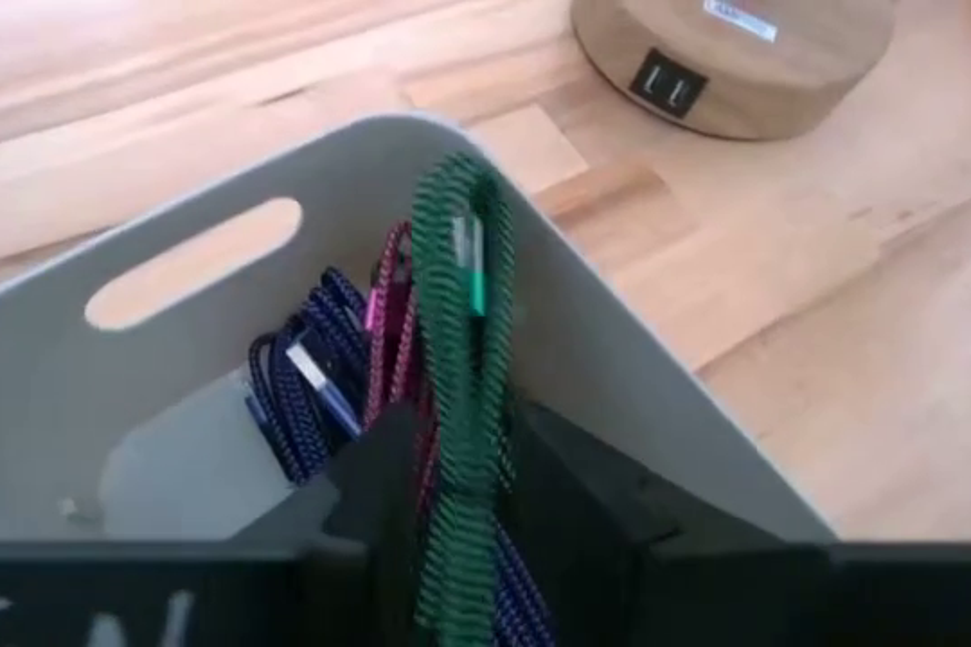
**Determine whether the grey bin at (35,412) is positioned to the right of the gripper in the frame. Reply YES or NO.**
NO

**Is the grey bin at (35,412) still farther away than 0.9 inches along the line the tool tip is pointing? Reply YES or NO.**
YES

